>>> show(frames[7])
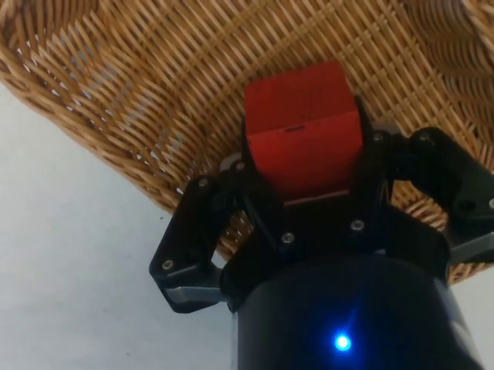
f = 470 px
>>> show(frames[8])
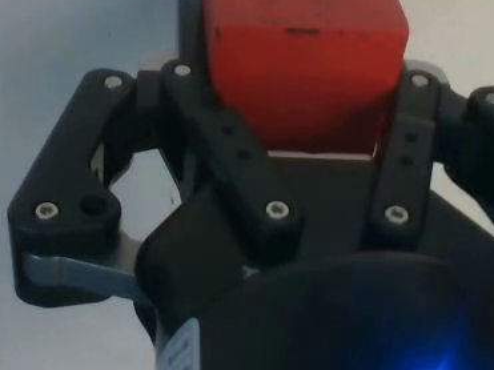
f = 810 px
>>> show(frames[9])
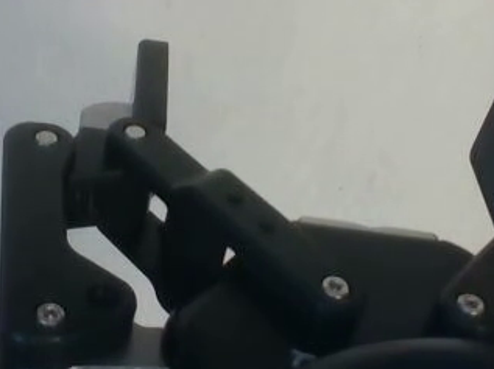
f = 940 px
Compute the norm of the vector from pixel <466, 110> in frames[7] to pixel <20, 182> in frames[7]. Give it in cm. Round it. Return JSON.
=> {"result_cm": 29}
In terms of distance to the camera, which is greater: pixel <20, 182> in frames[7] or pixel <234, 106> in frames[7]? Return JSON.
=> {"result": "pixel <20, 182> in frames[7]"}
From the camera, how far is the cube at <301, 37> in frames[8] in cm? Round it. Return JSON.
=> {"result_cm": 17}
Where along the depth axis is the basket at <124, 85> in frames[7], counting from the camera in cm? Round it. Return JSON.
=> {"result_cm": 25}
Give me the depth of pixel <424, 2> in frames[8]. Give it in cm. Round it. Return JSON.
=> {"result_cm": 32}
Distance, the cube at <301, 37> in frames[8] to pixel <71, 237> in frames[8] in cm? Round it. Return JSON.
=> {"result_cm": 6}
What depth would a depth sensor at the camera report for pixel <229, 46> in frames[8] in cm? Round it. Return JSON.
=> {"result_cm": 17}
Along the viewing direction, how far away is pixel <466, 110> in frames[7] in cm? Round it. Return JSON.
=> {"result_cm": 28}
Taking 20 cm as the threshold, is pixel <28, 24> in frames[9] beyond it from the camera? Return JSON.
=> {"result": true}
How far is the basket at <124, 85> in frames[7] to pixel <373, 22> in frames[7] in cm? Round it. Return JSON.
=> {"result_cm": 14}
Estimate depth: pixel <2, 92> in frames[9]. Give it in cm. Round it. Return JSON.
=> {"result_cm": 45}
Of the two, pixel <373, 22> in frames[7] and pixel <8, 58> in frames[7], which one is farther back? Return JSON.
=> {"result": "pixel <373, 22> in frames[7]"}
